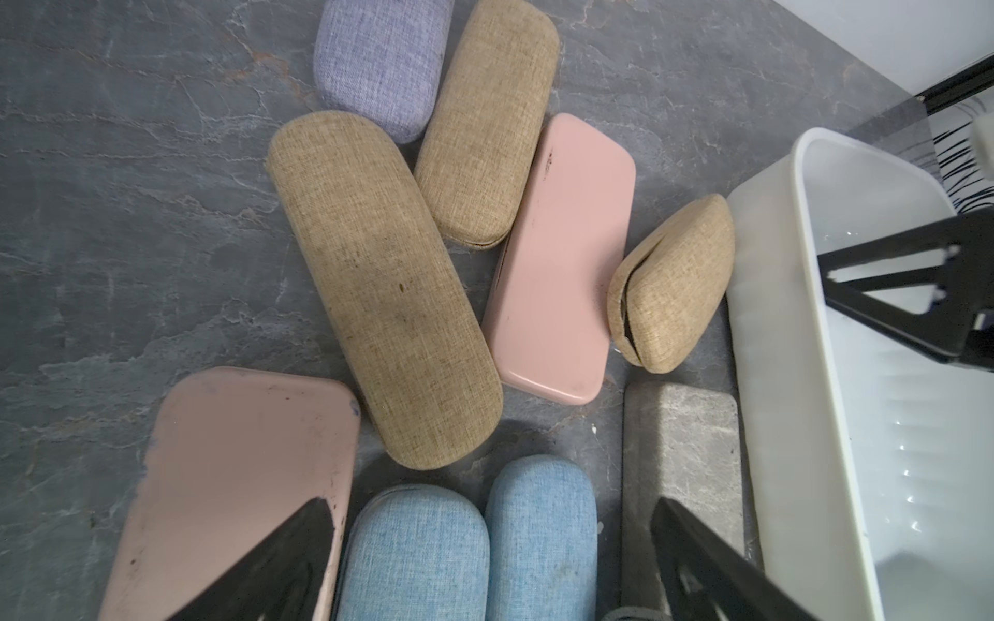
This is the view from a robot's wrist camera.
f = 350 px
Operator: Is the pink case at (546, 333) positioned on the right of my jaws? Yes or no?
Robot: Yes.
Operator: Does the straight-line distance between the gripper's fingertips and the white bin at (867, 423) exceed 10 inches? Yes or no?
Robot: Yes.
Operator: Which is it for the pink case at (546, 333) to reach the white bin at (867, 423): farther from the camera, or closer to it?
Robot: Farther.
